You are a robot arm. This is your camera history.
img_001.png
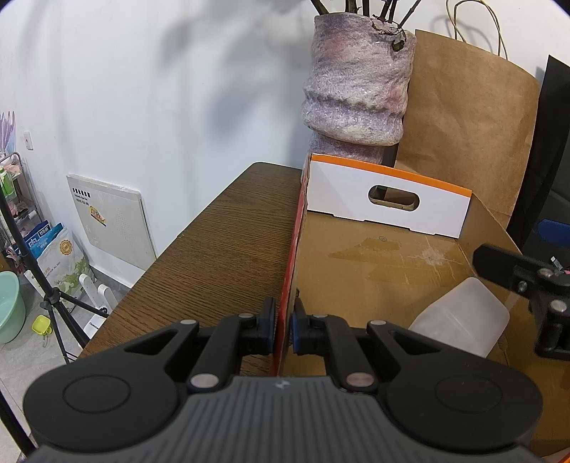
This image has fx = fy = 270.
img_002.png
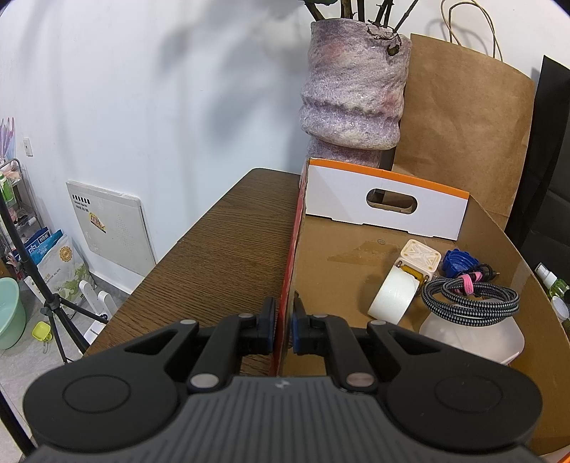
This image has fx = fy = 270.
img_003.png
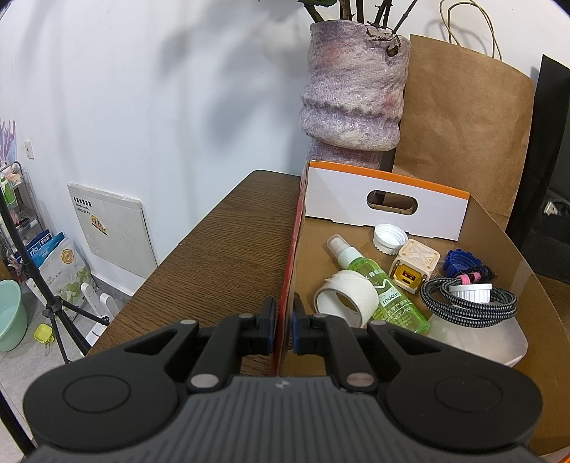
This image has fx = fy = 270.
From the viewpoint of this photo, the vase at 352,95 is 249 mm away.
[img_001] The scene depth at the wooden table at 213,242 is 274 mm.
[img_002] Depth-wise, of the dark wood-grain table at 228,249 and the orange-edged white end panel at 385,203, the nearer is the dark wood-grain table.
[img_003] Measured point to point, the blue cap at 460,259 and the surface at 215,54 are 487 mm apart.
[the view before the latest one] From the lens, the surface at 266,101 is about 410 mm away.
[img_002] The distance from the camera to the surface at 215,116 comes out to 452 mm.
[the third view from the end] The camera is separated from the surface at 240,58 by 373 mm.
